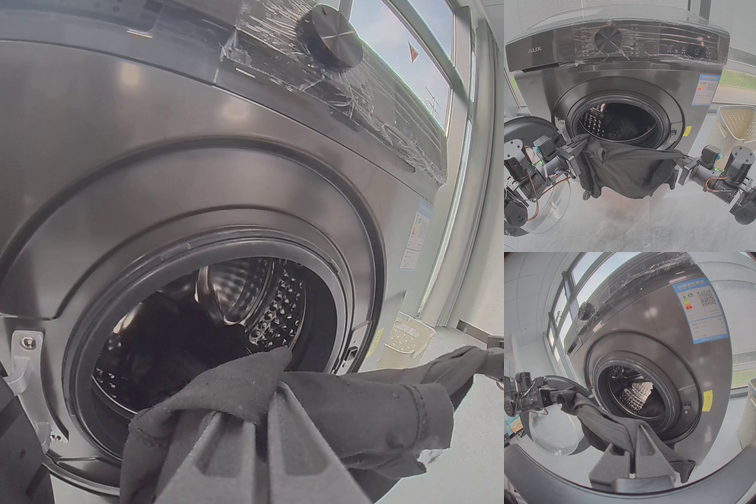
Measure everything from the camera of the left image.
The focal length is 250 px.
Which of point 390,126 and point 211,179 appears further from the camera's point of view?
point 390,126

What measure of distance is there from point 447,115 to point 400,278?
207.6 centimetres

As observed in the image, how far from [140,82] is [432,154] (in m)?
0.35

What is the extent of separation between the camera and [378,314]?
330mm

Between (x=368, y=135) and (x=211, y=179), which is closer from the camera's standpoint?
(x=211, y=179)

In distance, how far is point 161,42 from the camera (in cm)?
11.2

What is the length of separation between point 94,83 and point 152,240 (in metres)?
0.10

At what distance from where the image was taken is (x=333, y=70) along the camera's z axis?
0.16 metres

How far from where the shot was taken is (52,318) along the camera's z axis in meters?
0.14

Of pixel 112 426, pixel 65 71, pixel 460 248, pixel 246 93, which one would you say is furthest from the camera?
pixel 460 248

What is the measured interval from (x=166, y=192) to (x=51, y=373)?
16.2 cm

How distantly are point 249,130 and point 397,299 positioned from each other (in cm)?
33.7

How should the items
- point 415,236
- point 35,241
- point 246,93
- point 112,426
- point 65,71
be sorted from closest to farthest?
point 65,71, point 35,241, point 246,93, point 112,426, point 415,236

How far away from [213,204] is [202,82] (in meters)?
0.08

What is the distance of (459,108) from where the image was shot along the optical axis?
144.8 centimetres

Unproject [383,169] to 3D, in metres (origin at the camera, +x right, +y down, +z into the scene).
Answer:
(0.140, -0.087, 0.236)

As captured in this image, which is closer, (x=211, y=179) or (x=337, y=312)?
(x=211, y=179)

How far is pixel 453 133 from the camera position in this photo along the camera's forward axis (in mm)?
1485

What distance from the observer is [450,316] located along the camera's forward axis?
174.8 centimetres

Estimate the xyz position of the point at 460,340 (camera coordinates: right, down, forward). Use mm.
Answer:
(1663, 708, 1539)

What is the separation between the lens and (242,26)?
0.12 metres

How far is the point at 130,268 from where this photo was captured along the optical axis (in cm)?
15.4

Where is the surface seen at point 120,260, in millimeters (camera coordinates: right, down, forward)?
(-86, 6, 150)
